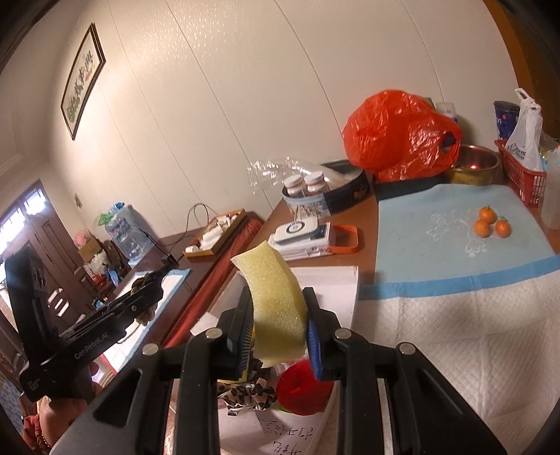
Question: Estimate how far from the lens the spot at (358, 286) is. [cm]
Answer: 28.6

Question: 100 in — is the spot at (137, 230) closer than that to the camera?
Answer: yes

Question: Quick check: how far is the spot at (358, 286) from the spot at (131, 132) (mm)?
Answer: 1355

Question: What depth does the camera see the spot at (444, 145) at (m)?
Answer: 0.332

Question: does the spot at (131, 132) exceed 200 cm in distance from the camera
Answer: no

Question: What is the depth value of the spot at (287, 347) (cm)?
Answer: 9.5

